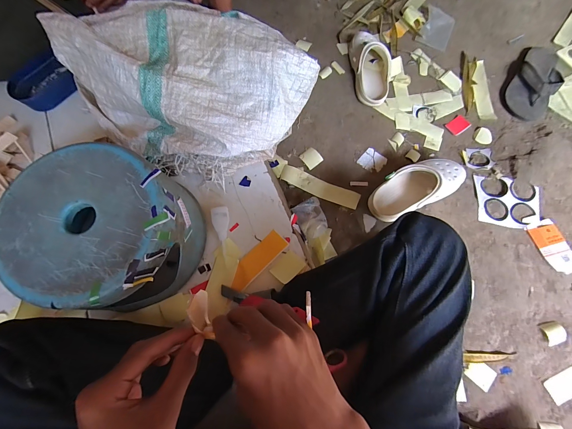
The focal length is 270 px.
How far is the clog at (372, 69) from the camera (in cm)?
74.4
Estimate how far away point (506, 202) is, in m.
0.641
